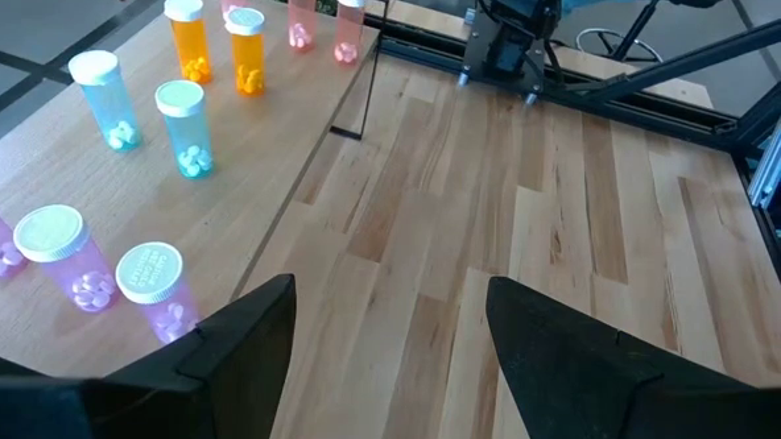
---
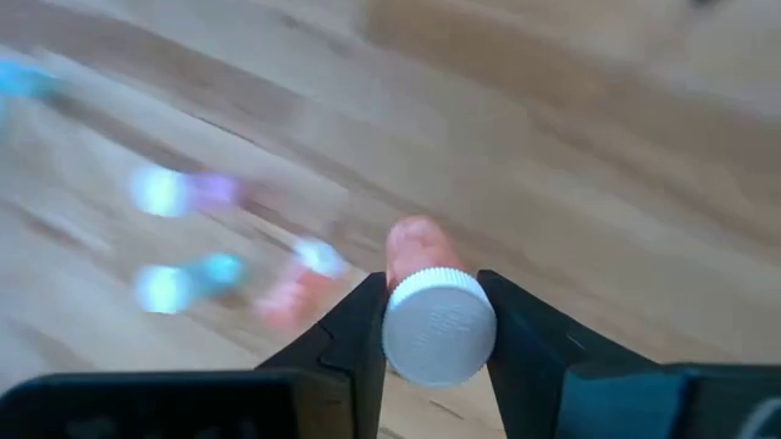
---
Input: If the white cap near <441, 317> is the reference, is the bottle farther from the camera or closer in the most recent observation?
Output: farther
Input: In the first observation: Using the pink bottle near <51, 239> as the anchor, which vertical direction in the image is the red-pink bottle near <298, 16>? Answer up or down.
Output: up
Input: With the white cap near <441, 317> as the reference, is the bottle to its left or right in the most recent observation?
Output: left
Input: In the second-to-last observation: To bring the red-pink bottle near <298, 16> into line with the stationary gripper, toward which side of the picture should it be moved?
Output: right
